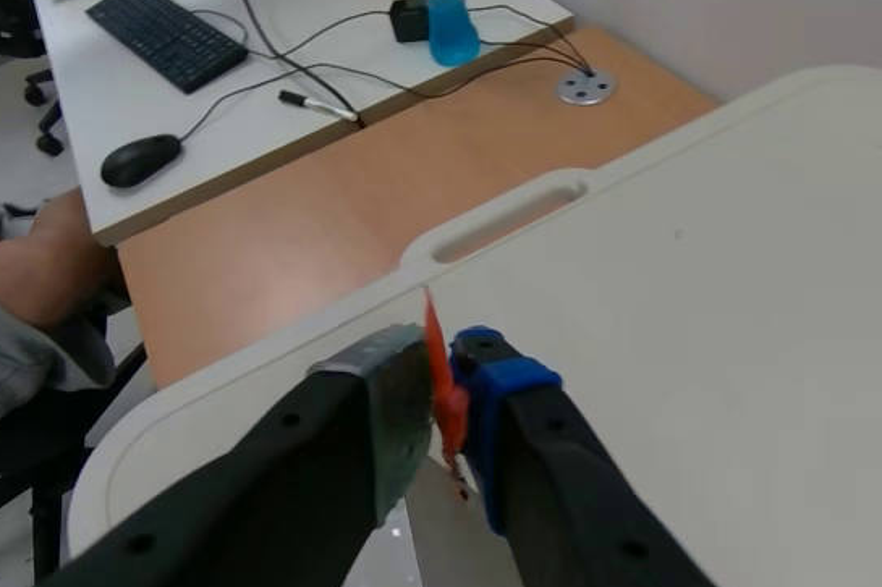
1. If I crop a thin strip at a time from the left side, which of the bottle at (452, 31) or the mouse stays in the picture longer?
the bottle
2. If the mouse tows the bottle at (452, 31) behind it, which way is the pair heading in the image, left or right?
left
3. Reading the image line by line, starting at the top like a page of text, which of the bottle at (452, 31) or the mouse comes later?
the mouse
